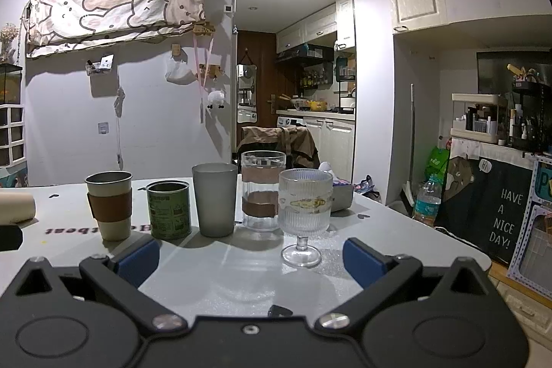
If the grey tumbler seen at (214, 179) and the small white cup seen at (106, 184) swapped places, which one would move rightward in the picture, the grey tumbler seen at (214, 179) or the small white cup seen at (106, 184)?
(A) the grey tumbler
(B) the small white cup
B

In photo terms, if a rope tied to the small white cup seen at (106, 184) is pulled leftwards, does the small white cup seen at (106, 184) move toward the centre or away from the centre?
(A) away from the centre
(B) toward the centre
A

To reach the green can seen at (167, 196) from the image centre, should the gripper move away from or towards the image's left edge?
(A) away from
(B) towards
B

